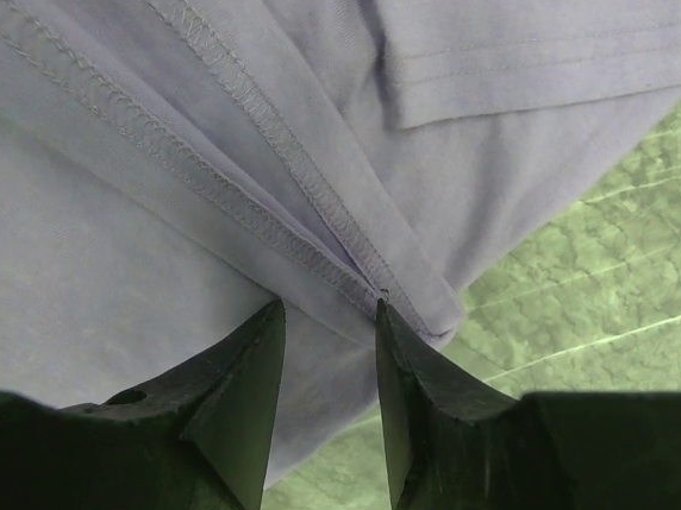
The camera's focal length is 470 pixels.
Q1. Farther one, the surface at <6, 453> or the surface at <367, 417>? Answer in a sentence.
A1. Seen from the camera, of the surface at <6, 453> and the surface at <367, 417> the further one is the surface at <367, 417>.

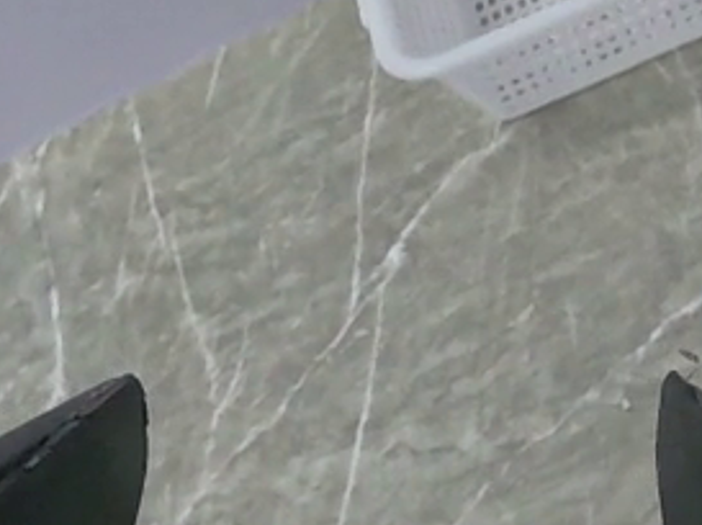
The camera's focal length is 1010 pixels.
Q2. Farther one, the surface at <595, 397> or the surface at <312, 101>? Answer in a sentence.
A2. Seen from the camera, of the surface at <595, 397> and the surface at <312, 101> the further one is the surface at <312, 101>.

